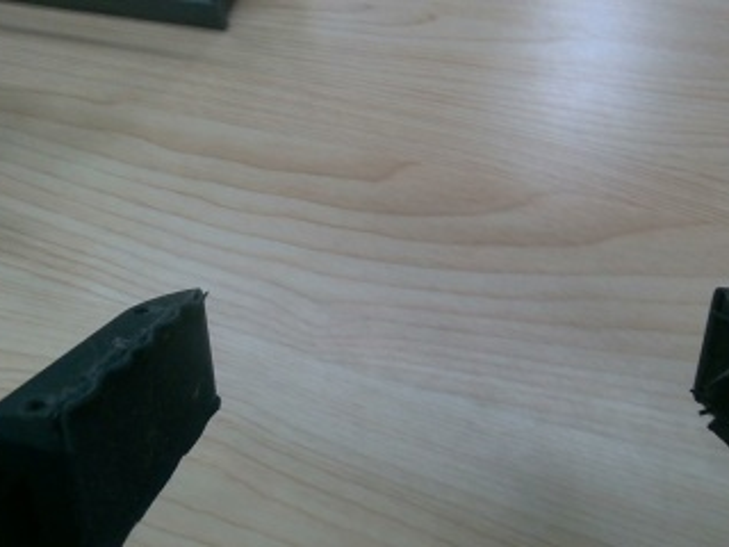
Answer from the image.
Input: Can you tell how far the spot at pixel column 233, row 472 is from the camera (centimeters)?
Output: Approximately 14.0 centimeters.
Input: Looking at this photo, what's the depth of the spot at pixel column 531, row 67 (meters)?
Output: About 0.214 meters from the camera.
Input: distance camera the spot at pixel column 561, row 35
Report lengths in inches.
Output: Approximately 8.8 inches.
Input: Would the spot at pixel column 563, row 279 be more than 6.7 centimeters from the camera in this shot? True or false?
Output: true
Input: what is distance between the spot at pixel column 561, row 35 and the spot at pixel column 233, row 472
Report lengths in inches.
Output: Best guess: 8.9 inches.
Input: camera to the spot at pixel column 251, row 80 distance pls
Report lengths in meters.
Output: I'd estimate 0.225 meters.
